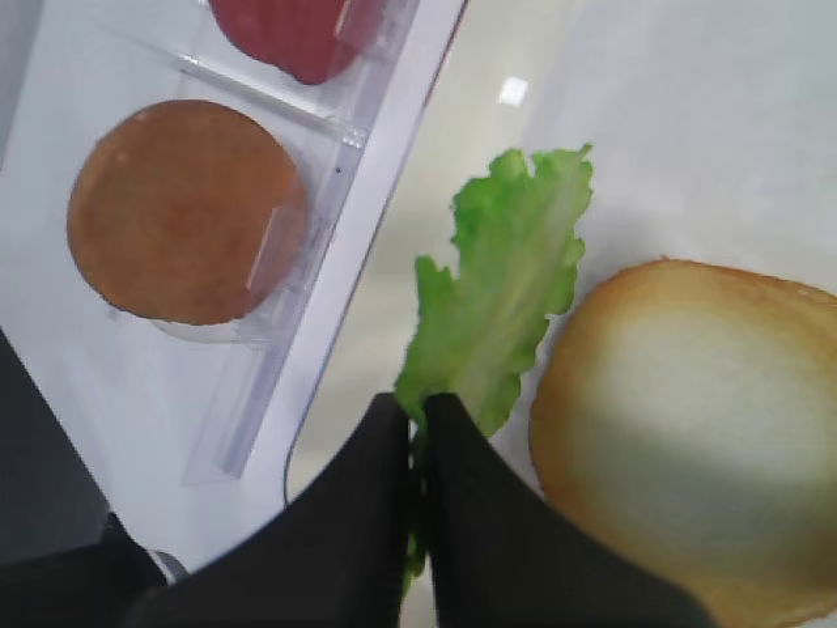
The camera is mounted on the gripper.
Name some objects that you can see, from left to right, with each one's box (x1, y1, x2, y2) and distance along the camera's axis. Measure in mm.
white tray: [0, 0, 459, 569], 393 mm
bread bun: [68, 101, 307, 324], 256 mm
clear plastic container: [84, 0, 418, 484], 296 mm
red tomato slice: [209, 0, 386, 85], 255 mm
bread bun: [531, 260, 837, 628], 166 mm

